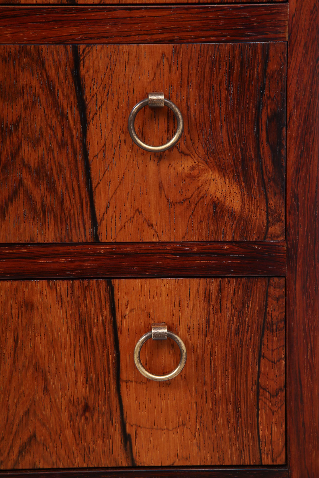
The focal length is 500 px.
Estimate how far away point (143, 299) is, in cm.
40.2
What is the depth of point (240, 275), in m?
0.40
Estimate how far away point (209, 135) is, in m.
0.40
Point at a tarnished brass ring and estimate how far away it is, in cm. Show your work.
Location: (155, 105)
Opposite edges: (128, 121), (182, 129)
Apparent size = √((182 − 128)² + (129 − 121)²) = 55 px
Real size ≈ 4.2 cm
Depth = focal length × real size ÷ apparent size = 500 × 4.2 ÷ 55 = 38.2 cm
